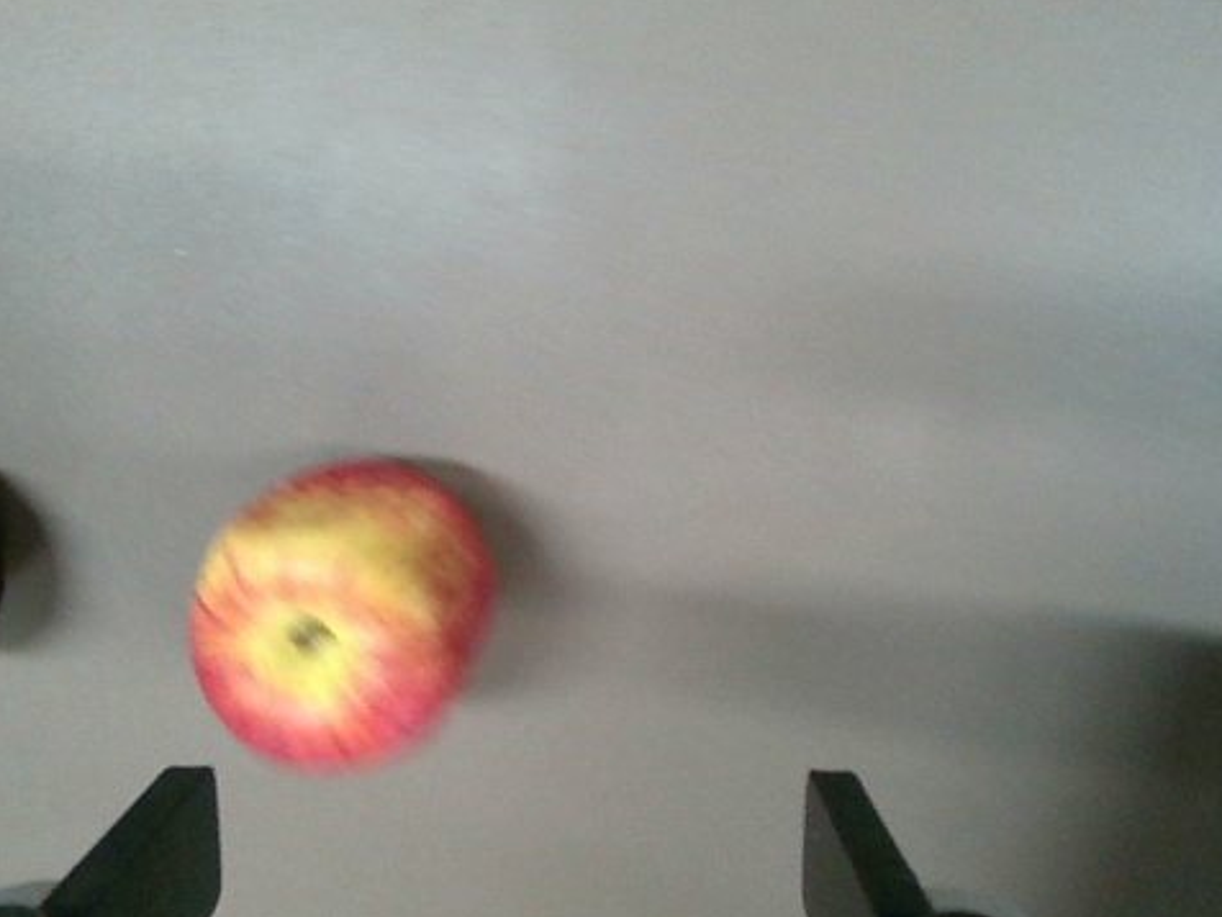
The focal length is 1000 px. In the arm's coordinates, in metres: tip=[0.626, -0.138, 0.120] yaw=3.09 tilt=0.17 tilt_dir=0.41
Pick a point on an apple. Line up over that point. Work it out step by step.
Apple: at (342, 610)
Spot straight below the gripper: (601, 598)
Error right in the image ≈ -0.052 m
Error up in the image ≈ 0.015 m
Image right, in the arm's axes = (cos(yaw), sin(yaw)) = (cos(3.09), sin(3.09)) = (-0.999, 0.052)
Image up, in the arm's axes = (-sin(yaw), cos(yaw)) = (-0.052, -0.999)
Move = error right · image right + error up · image up = -0.052 · (-0.999, 0.052) + 0.015 · (-0.052, -0.999) = (0.051, -0.018) m
Goal = tip + move = (0.626, -0.138) + (0.051, -0.018) = (0.677, -0.156) m
Length of the move = √(0.051² + (-0.018)²) = 0.054 m
Lined up before moving (within 0.02 m)? 0.054 ≥ 0.02, so no
